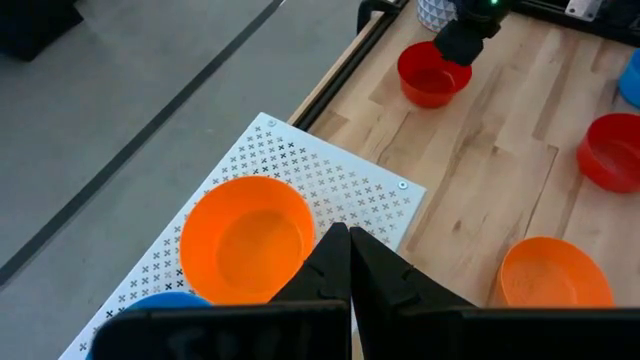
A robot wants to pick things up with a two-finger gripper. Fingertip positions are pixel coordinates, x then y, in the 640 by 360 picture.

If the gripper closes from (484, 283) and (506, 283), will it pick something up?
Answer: Yes

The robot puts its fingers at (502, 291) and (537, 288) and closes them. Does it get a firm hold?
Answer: No

